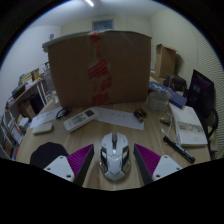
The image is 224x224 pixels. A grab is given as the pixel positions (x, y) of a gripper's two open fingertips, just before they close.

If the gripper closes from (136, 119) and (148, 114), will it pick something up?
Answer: Yes

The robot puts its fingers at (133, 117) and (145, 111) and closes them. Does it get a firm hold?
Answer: Yes

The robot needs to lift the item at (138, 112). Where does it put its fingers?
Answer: [[133, 119], [149, 113]]

